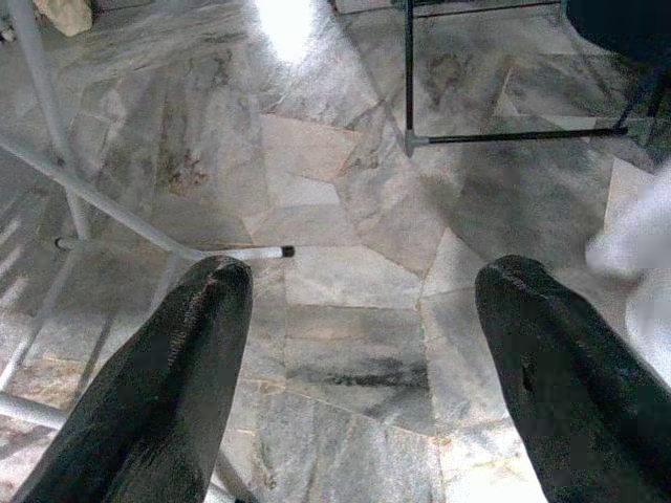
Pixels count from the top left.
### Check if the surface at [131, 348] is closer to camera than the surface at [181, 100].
yep

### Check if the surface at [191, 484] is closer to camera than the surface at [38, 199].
yep

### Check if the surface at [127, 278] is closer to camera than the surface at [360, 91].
yep

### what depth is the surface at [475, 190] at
92.3 cm

